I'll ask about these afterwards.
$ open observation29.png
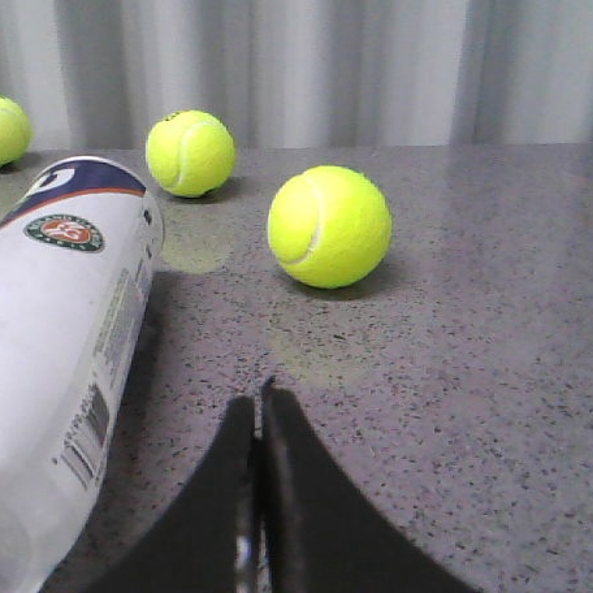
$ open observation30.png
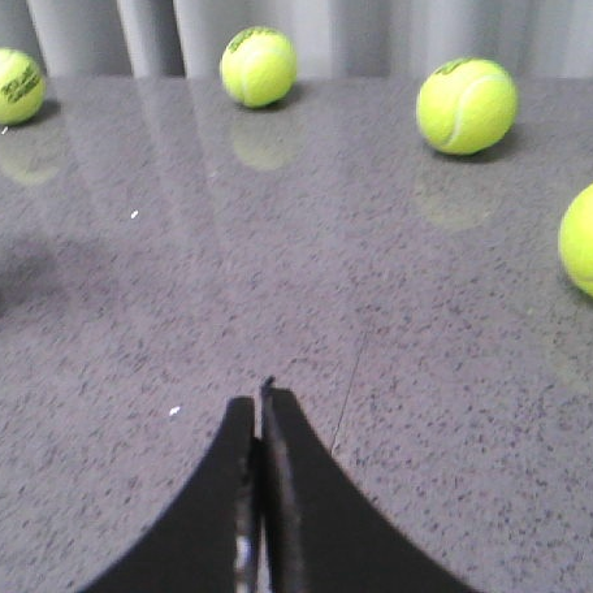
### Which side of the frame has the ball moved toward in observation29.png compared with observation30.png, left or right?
left

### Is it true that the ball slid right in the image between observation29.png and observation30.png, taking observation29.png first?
yes

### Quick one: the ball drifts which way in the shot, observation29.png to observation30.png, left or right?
right

